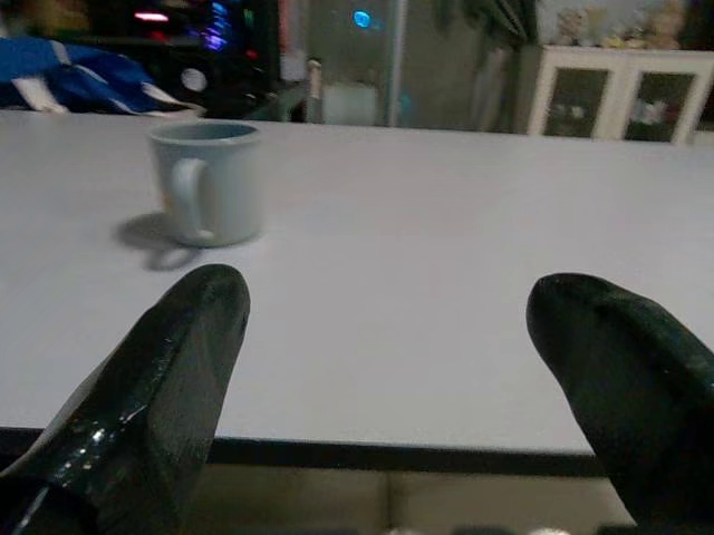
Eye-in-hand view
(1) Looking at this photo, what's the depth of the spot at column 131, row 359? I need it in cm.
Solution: 6.3 cm
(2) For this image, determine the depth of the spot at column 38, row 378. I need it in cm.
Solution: 20.6 cm
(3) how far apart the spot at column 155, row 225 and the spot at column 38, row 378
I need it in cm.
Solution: 18.1 cm
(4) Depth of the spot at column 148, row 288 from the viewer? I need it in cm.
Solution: 27.8 cm
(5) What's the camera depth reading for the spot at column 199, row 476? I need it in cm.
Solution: 7.5 cm
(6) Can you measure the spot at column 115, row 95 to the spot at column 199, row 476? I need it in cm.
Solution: 108.1 cm
